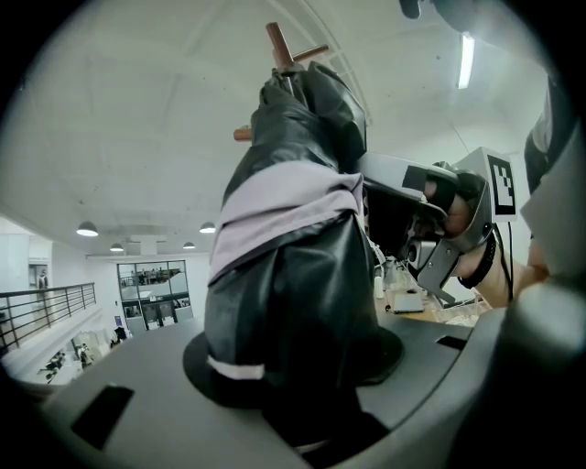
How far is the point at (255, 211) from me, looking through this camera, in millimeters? The camera is 96 millimeters from the point at (255, 211).
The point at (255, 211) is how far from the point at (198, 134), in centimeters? Straight line: 300.9 centimeters.
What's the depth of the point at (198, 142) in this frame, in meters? 2.011 meters.
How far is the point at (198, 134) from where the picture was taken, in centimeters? Roughly 185.3 centimeters from the viewpoint.
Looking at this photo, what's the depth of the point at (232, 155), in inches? It's about 100.8 inches away.
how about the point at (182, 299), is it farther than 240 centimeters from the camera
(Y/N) Y.
